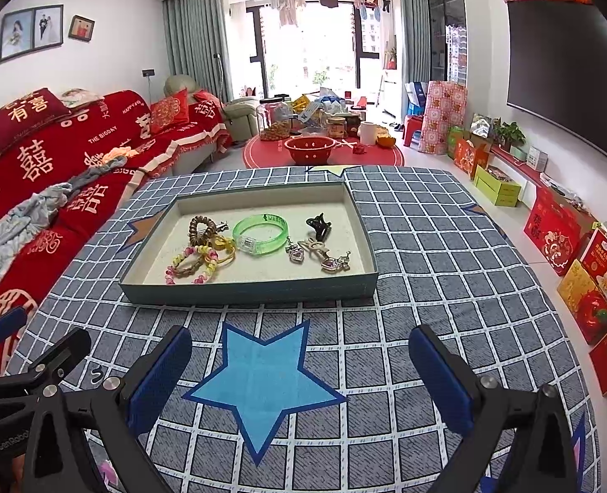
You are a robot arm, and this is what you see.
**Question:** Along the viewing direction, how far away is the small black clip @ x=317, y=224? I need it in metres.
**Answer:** Its depth is about 0.332 m.

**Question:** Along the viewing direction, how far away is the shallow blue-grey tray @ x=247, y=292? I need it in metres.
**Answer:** Its depth is about 0.245 m.

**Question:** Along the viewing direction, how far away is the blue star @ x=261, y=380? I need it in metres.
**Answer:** Its depth is about 0.192 m.

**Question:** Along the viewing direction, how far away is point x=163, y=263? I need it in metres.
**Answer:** Its depth is about 0.315 m.

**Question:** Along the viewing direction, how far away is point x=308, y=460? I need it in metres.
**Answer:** Its depth is about 0.138 m.

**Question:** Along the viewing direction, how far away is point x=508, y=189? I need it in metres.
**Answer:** Its depth is about 1.373 m.

